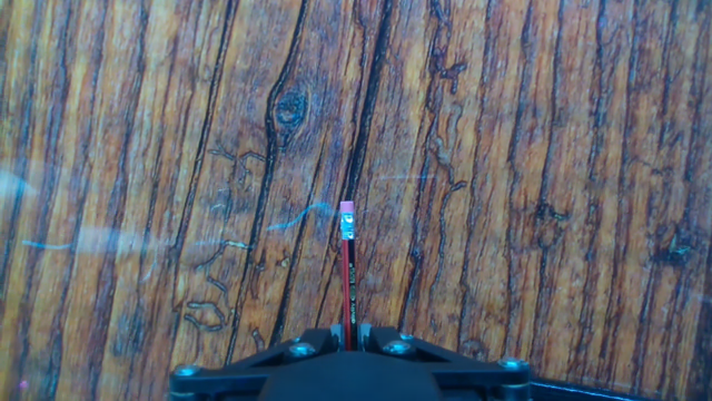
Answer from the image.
the spot at pixel [60, 145] distance from viewpoint - 13 in.
the spot at pixel [324, 194] z-depth - 12 in.
camera-to-spot at pixel [413, 213] distance - 12 in.
the spot at pixel [37, 36] distance to camera - 13 in.
the spot at pixel [573, 67] z-depth - 12 in.
sensor-to-spot at pixel [258, 114] distance - 12 in.
the spot at pixel [324, 194]–the spot at pixel [413, 213] distance - 2 in.
the spot at pixel [640, 293] camera range - 12 in.
